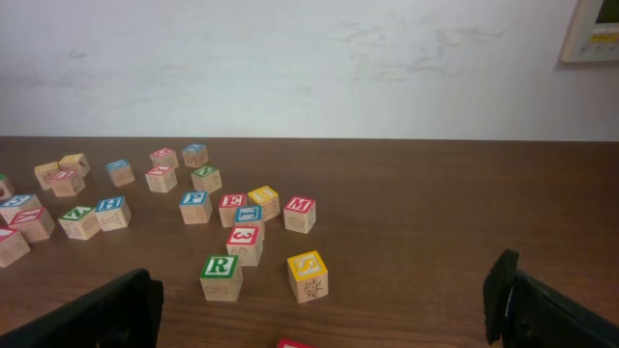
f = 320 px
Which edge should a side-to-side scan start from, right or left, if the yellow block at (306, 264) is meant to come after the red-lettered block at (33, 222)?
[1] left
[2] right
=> [1]
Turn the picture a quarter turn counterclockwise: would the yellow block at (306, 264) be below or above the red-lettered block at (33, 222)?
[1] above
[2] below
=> [1]
